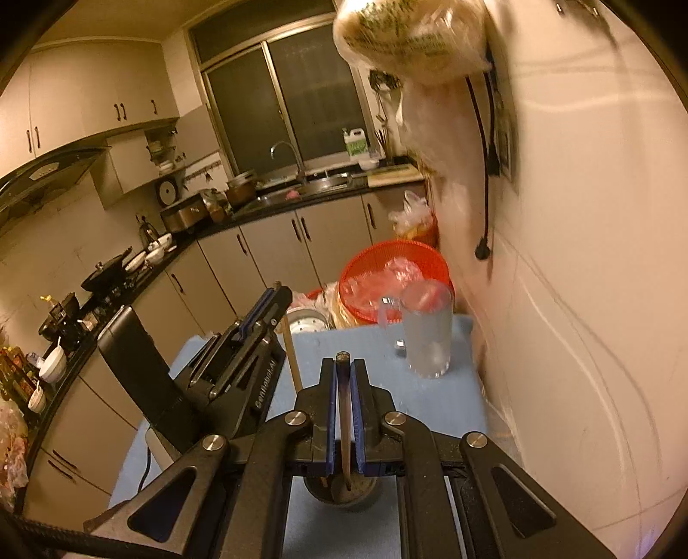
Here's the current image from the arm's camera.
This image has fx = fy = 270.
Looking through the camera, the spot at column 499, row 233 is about 44.9 centimeters away.
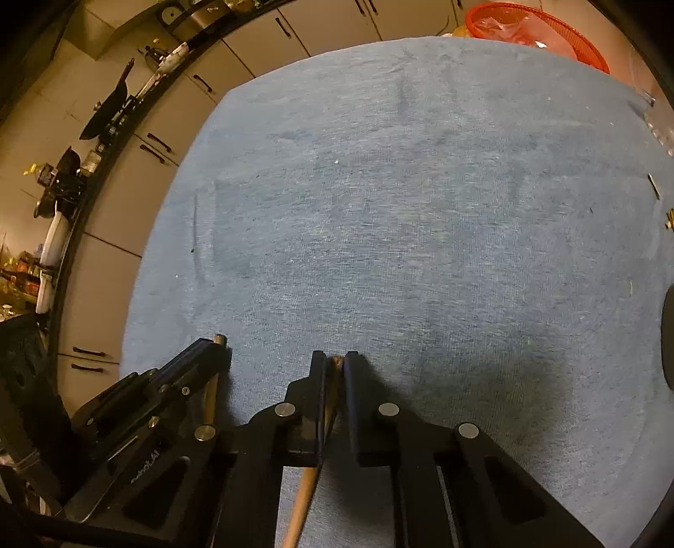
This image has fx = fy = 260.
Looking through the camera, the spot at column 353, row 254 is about 13.8 centimeters away.
